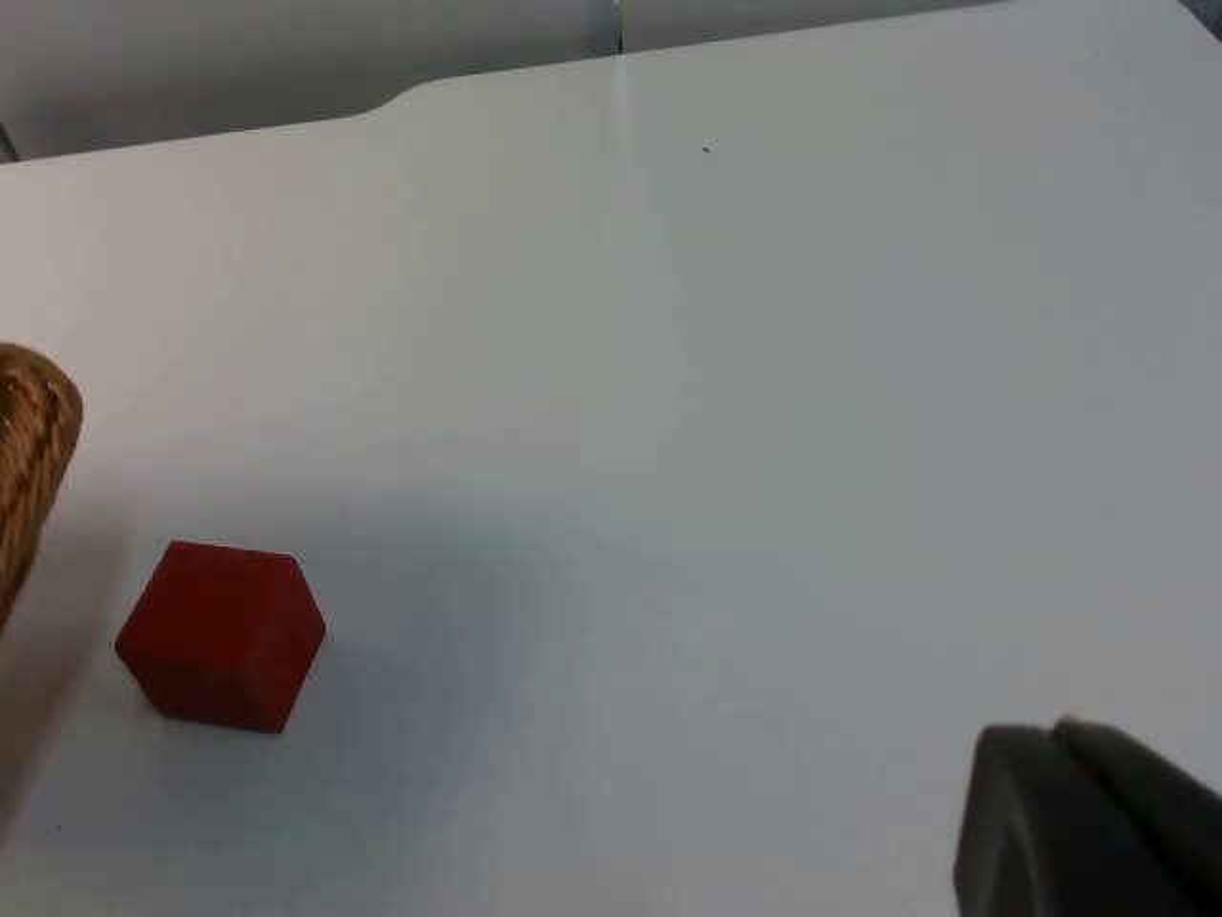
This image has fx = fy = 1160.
Can the hand, opened 3 cm, get around the cube? (Y/N)
N.
